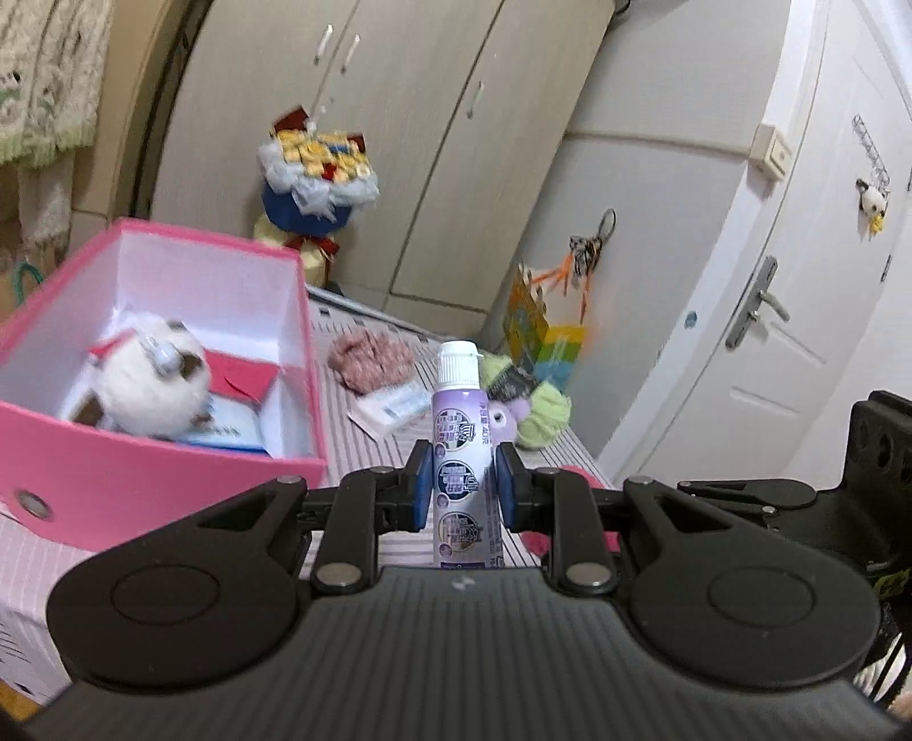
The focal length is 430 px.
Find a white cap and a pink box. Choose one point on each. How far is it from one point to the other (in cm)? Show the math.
White cap: at (457, 363), depth ~ 15.9 cm
Pink box: at (109, 487), depth ~ 14.7 cm
Gap in the image plane ~ 18.1 cm
Depth gap = 15.9 - 14.7 = 1.2 cm
Distance = sqrt(gap in the image plane**2 + depth gap**2) = sqrt(18.1**2 + 1.2**2) = 18.1 cm
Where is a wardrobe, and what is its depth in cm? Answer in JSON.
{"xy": [460, 96], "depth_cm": 99.8}
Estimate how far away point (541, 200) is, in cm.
129.0
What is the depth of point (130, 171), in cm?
87.2
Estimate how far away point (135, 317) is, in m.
0.36
